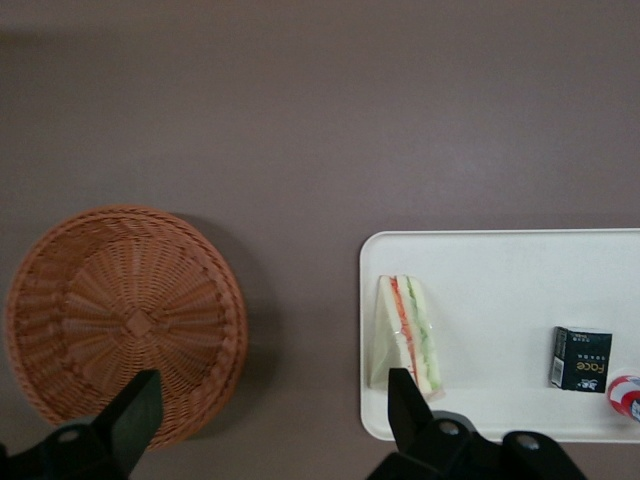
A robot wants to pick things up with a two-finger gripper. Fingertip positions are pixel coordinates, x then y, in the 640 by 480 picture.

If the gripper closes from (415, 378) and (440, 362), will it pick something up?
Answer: Yes

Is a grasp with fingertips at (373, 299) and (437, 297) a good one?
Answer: No

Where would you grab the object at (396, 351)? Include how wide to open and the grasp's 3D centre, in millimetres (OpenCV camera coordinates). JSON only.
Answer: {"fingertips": [[376, 347], [450, 343]], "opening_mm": 89, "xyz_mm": [109, 122, 469]}

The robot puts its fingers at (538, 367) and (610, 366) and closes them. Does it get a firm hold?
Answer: Yes

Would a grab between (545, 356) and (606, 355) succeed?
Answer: Yes

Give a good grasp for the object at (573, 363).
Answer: [[538, 367], [609, 374]]

